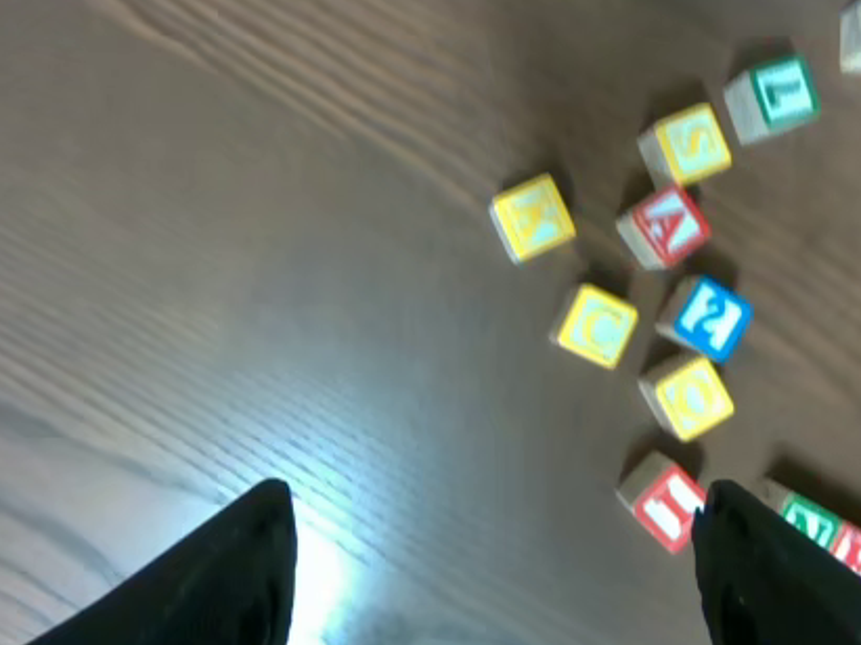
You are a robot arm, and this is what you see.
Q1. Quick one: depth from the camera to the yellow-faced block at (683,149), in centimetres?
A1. 32.2cm

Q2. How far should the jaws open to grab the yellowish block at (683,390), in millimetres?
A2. 34mm

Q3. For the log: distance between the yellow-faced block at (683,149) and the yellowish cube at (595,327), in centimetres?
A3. 9.4cm

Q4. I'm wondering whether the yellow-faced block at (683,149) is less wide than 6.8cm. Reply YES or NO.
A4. YES

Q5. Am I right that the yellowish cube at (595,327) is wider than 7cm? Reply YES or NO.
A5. NO

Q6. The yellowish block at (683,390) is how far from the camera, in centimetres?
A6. 31.8cm

